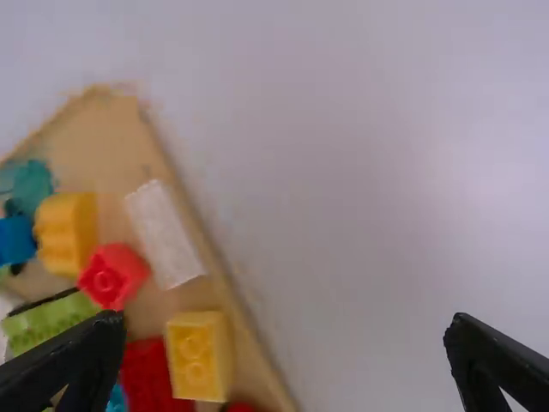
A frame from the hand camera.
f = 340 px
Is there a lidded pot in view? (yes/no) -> no
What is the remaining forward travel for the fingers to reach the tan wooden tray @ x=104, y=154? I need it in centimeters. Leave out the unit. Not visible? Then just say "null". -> 14.8
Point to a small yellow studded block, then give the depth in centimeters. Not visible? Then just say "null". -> x=196, y=355, 19.4cm
